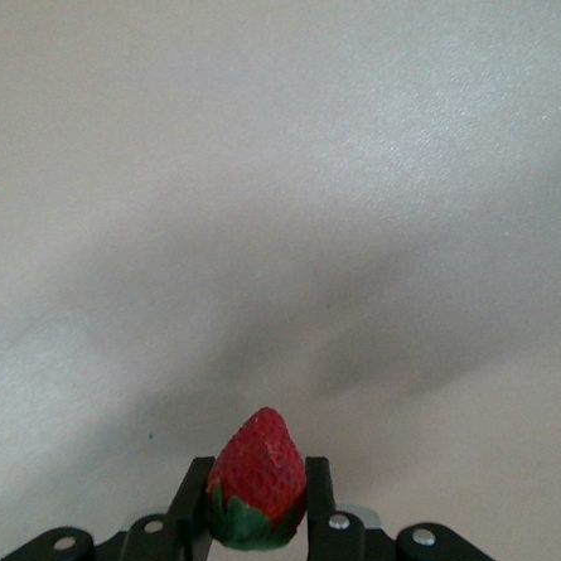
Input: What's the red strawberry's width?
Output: Close to 1.1 in.
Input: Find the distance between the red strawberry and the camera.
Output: I'd estimate 5.3 in.
